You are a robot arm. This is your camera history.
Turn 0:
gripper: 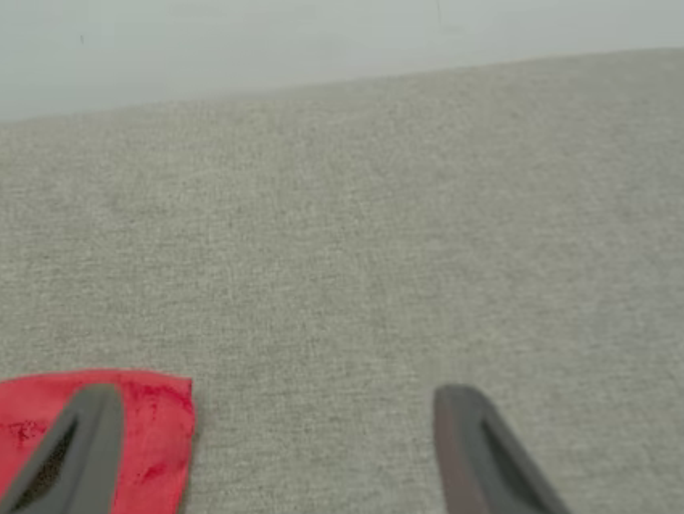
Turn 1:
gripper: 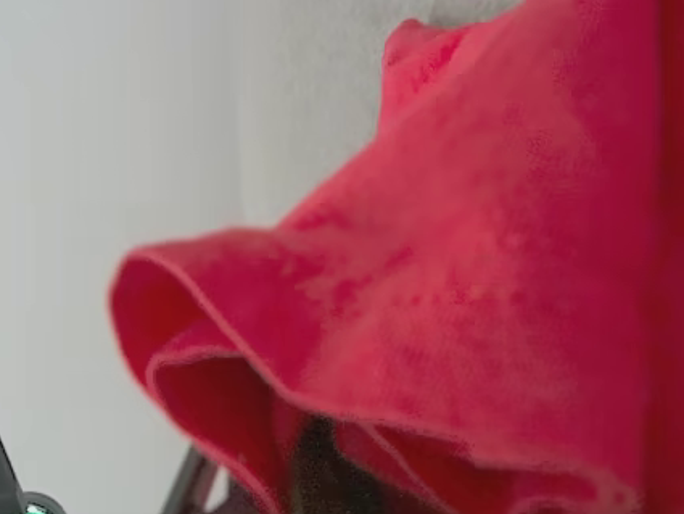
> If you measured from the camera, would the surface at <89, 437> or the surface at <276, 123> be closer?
The surface at <276, 123>
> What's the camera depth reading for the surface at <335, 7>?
Approx. 14.6 inches
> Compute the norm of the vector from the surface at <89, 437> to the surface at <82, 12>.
Approx. 17.6 inches
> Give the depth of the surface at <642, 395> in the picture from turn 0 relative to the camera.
Approx. 8.8 inches
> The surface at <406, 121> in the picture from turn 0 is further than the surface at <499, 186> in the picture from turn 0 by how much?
Approx. 1.8 inches
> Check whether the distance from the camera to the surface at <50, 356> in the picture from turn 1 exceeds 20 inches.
Yes
